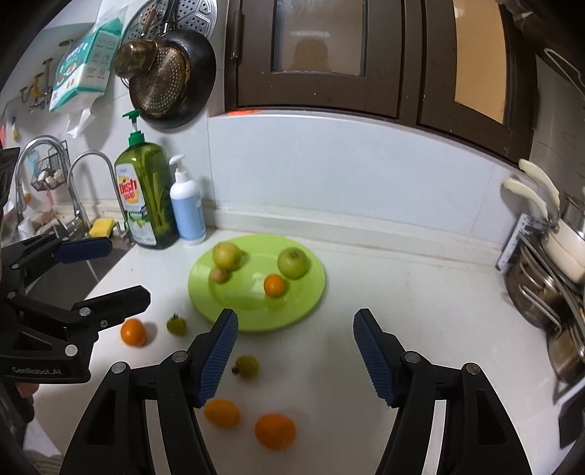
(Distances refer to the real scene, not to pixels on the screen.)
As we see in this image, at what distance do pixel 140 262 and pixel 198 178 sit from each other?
220mm

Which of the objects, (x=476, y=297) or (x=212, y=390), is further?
(x=476, y=297)

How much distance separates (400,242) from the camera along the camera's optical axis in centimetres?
43.7

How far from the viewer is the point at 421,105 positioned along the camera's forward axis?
0.332 metres

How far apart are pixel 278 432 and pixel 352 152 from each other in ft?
1.370

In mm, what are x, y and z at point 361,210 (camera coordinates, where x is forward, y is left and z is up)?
(430, -131, 81)

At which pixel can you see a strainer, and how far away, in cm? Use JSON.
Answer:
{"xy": [161, 87], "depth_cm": 28.4}

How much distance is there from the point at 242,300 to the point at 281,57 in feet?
1.568

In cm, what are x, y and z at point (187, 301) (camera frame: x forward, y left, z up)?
(32.2, 17.1, -8.0)

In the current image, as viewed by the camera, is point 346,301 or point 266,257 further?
point 266,257

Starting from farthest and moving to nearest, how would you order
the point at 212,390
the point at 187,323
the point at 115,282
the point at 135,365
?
the point at 115,282
the point at 187,323
the point at 135,365
the point at 212,390

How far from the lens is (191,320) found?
0.295 metres

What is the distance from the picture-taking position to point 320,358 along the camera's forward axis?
26.2 centimetres

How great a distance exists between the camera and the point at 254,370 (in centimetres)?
22.7

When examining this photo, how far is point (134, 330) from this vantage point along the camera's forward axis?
232mm

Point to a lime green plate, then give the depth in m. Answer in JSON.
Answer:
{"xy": [311, 292], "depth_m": 0.330}

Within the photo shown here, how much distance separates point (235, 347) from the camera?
0.267 meters

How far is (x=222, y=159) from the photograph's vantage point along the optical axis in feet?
1.353
